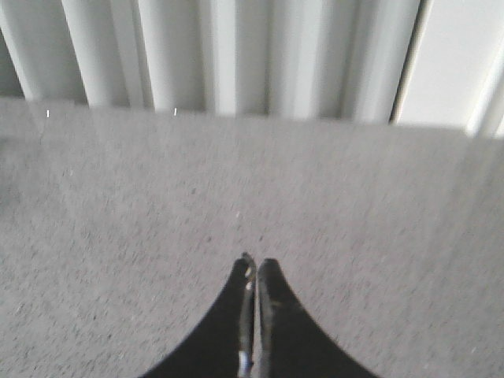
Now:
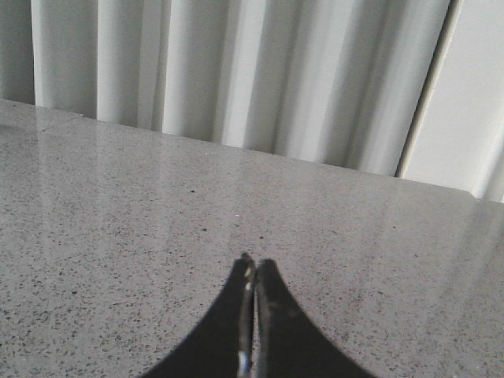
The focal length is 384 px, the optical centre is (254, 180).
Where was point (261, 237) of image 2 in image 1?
[261, 237]
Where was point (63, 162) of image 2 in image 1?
[69, 178]
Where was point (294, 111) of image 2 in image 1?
[281, 71]
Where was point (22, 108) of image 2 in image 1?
[13, 106]
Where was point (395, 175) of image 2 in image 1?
[390, 119]
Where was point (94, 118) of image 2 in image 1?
[85, 103]
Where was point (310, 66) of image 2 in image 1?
[292, 24]
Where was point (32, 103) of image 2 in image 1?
[22, 96]
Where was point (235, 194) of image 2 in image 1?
[234, 186]
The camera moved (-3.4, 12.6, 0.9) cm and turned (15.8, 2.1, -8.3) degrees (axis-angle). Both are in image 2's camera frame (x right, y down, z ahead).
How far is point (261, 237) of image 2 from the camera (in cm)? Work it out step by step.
In image 1: (261, 237)
Lens distortion: small
With the camera's turn undone = (261, 237) rotated by (-15.8, -2.1, 8.3) degrees = (230, 352)
Parallax in y = 352 - 237 = 115 px
Pixels from centre = 352 - 180 = 172 px
Depth = (focal length * move down - pixels from centre * move ahead) / parallax = (384 * 12.6 - 172 * 0.9) / 115 = (4838.4 - 154.8) / 115 = 4683.6 / 115 = 40.7 cm
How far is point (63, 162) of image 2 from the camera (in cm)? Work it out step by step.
In image 1: (69, 178)
Lens distortion: small
With the camera's turn undone = (69, 178) rotated by (-15.8, -2.1, 8.3) degrees = (40, 257)
Parallax in y = 257 - 162 = 95 px
Pixels from centre = 257 - 180 = 77 px
Depth = (focal length * move down - pixels from centre * move ahead) / parallax = (384 * 12.6 - 77 * 0.9) / 95 = (4838.4 - 69.3) / 95 = 4769.1 / 95 = 50.2 cm
